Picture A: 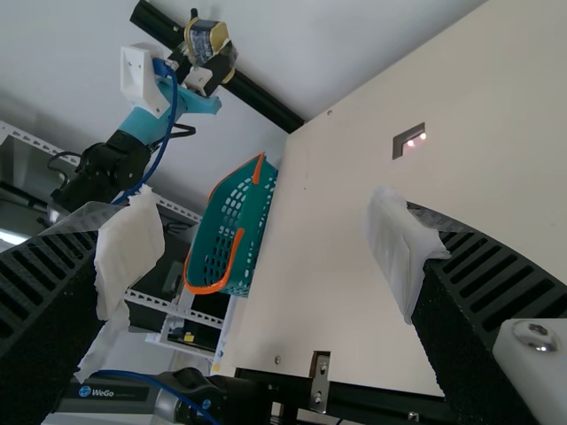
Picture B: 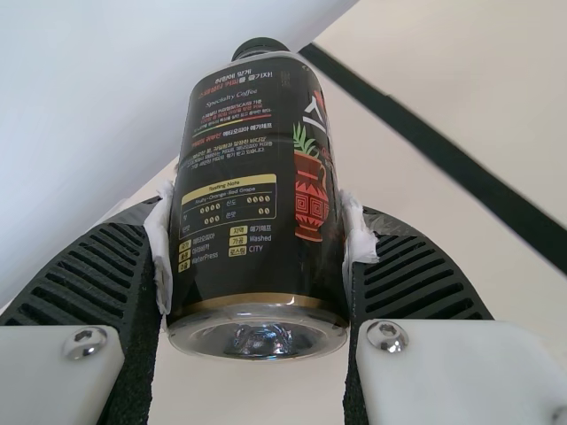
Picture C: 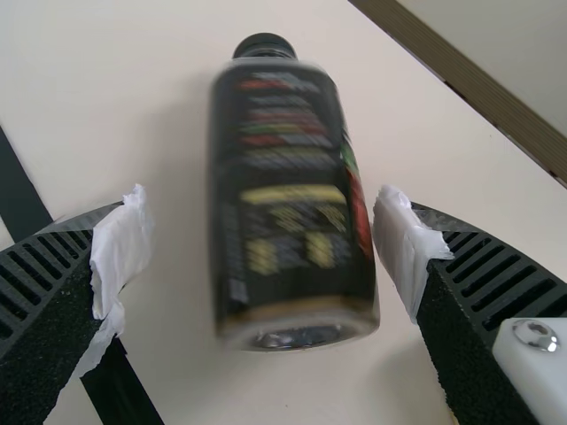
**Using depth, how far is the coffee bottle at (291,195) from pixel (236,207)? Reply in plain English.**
I'd say 1.7 cm.

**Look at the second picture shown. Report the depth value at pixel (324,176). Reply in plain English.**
Depth: 10.6 cm.

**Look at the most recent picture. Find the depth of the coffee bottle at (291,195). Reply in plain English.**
About 10.5 cm.

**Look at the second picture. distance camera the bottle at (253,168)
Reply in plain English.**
I'd say 9.9 cm.

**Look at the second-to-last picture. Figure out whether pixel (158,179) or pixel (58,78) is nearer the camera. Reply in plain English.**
Pixel (58,78) is nearer.

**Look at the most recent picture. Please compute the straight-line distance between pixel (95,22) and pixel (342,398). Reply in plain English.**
29.3 cm

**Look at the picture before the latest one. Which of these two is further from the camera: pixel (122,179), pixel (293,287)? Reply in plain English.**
Pixel (122,179) lies farther out.

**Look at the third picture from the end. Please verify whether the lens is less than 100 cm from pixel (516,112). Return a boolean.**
true

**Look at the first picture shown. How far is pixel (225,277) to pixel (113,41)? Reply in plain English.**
Just about 65.8 cm.

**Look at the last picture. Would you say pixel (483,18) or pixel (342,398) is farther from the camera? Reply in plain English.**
Pixel (483,18) is more distant.

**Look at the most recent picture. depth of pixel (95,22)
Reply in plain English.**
It's roughly 25.1 cm from the lens.

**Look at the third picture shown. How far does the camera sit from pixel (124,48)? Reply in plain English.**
That's 24.3 cm.

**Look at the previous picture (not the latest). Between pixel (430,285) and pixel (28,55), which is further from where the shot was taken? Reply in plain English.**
Pixel (28,55) is further away.

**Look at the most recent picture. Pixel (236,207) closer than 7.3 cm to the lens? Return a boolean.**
false

